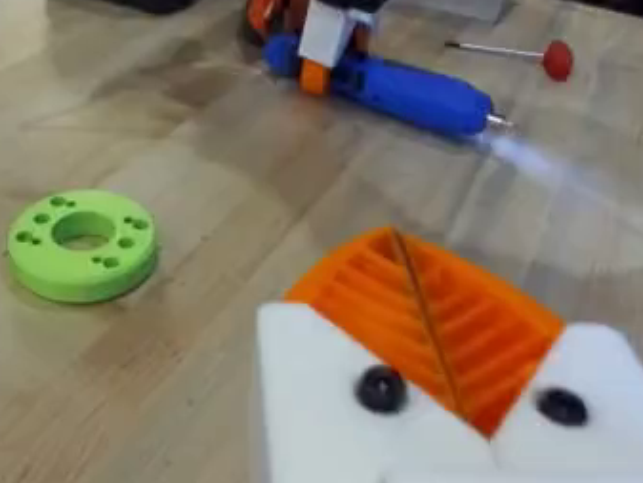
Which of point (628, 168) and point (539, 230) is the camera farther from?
point (628, 168)
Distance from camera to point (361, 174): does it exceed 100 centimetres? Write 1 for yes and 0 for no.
0
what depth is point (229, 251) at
43.9 centimetres
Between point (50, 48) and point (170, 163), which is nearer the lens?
point (170, 163)
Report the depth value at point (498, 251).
48.1 centimetres
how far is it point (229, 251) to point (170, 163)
10.9 centimetres
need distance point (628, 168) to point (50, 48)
51.7 centimetres
